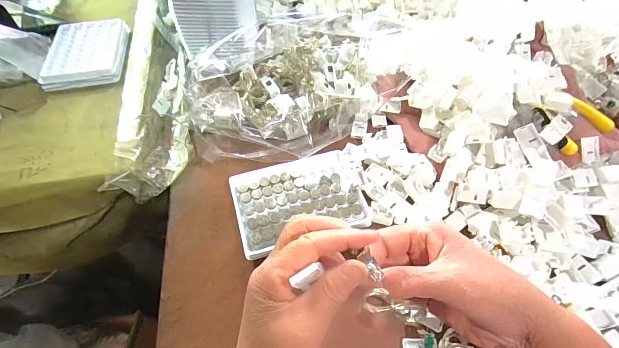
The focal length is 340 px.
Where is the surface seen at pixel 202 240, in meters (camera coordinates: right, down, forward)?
(-0.112, 0.070, 0.350)

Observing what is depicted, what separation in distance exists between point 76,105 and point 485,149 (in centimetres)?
49.1

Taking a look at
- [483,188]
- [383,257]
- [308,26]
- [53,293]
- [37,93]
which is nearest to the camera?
[383,257]

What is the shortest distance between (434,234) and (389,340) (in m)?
0.119

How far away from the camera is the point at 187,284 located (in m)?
0.320

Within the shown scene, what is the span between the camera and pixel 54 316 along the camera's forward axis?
64.5 centimetres

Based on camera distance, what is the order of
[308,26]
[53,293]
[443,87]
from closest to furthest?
[443,87] < [308,26] < [53,293]

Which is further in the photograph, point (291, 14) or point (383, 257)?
point (291, 14)

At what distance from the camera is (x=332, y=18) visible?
585mm

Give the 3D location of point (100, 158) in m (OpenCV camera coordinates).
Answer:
(-0.230, -0.017, 0.369)

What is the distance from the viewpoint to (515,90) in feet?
1.206

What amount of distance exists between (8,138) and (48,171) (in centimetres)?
9.3

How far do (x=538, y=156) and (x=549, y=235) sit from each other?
0.080m

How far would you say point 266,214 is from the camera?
343 millimetres

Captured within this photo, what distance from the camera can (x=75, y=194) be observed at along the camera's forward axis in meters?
0.359

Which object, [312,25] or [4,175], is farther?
[312,25]

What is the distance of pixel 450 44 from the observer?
0.434 m

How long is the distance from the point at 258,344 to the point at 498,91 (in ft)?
1.126

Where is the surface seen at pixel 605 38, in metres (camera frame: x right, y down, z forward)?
(0.435, -0.199, 0.492)

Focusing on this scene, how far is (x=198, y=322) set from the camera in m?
0.301

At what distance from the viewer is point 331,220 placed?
23.3 cm

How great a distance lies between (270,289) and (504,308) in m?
0.138
